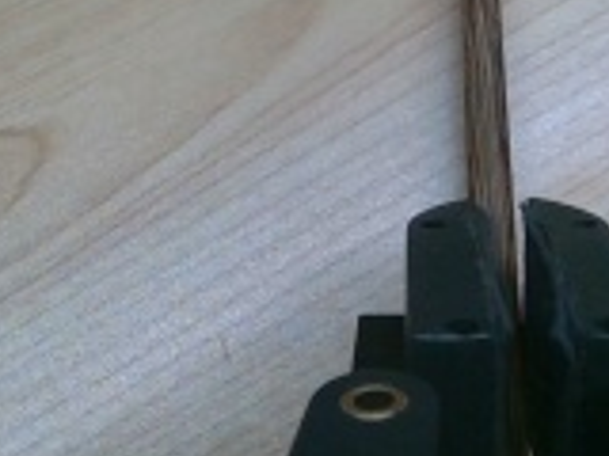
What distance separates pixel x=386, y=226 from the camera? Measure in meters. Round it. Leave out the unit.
0.13
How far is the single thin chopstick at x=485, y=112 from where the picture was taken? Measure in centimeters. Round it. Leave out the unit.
13
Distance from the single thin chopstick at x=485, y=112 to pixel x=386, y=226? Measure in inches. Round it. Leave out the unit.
1
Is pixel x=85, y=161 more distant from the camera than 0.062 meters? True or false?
True
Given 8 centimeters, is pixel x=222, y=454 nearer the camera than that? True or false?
False
